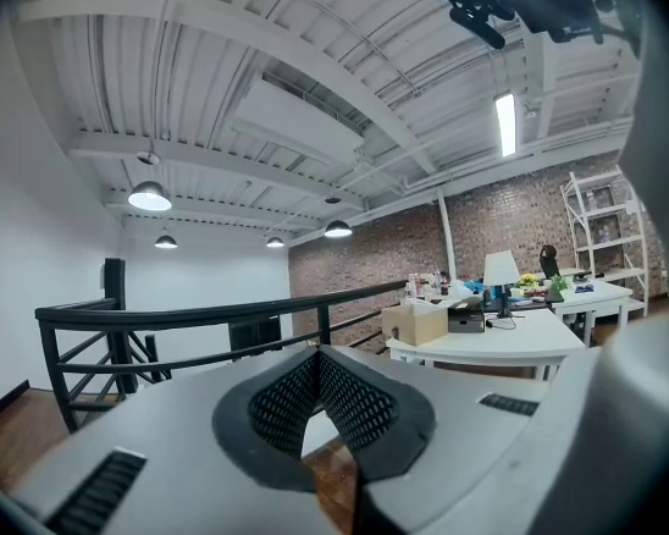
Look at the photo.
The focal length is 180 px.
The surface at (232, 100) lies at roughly 134 centimeters from the camera.
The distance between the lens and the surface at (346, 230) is 338 centimeters.
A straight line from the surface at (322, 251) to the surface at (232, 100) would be 456 centimeters long.
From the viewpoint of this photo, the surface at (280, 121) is 146 centimeters away.
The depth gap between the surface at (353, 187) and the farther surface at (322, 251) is 182 centimeters.
